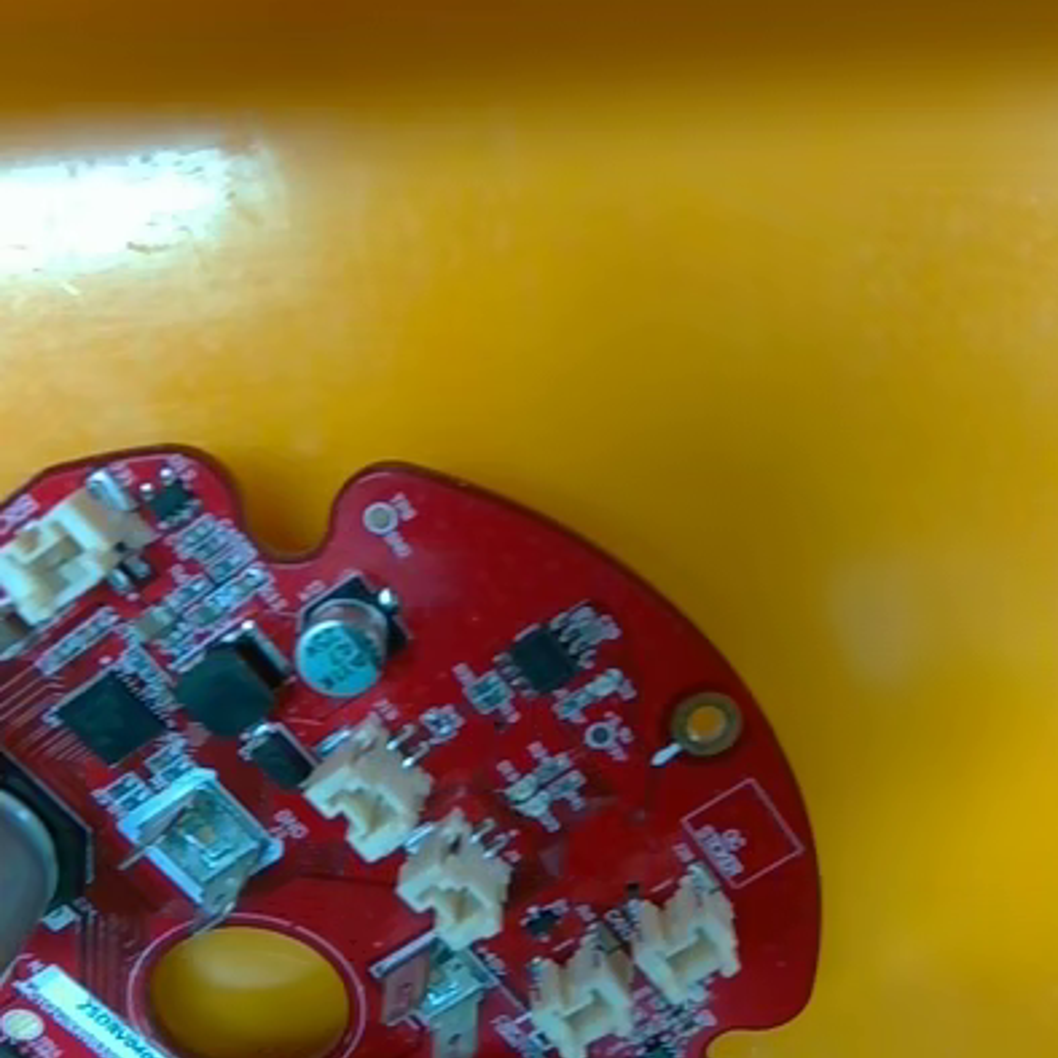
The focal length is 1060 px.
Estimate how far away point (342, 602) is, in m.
0.089
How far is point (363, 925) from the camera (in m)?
0.099
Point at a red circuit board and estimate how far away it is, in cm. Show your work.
Pixel: (589, 796)
Opposite edges: (95, 864), (814, 864)
Apparent size = 814 - 95 = 719 px
Physical size ≈ 6.8 cm
Distance from the camera = focal length * physical size / apparent size = 1060 * 6.8 / 719 = 10.0 cm
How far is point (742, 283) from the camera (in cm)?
9.4
